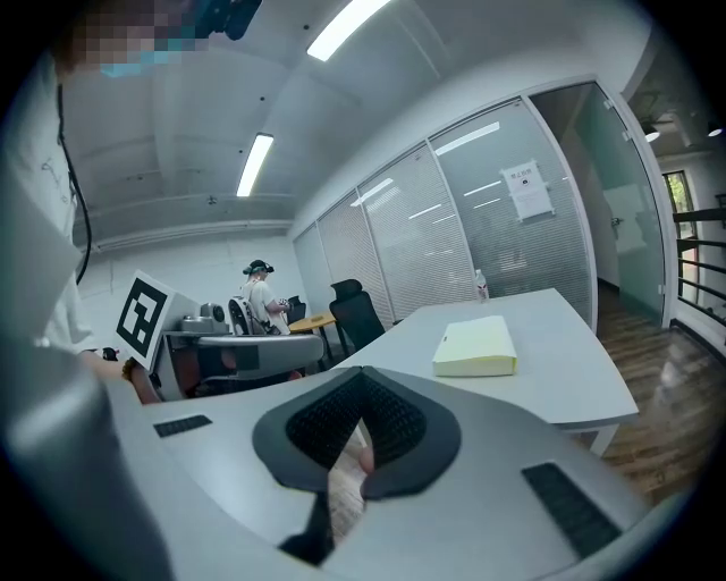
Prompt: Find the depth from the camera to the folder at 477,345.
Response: 0.472 meters

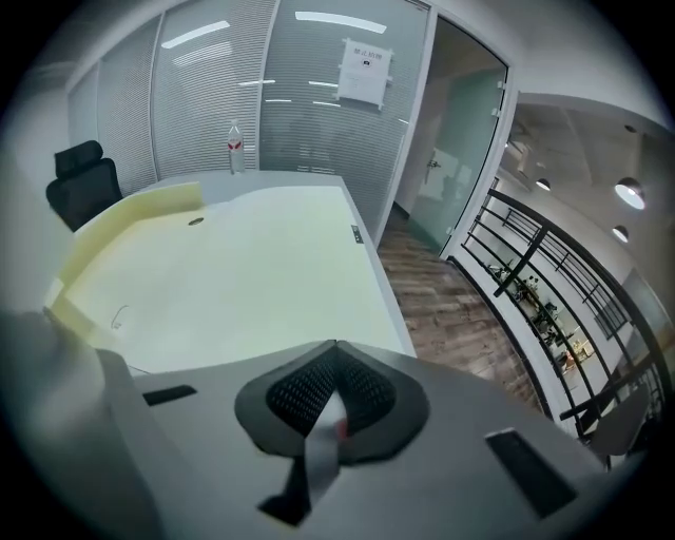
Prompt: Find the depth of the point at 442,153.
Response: 1.491 meters

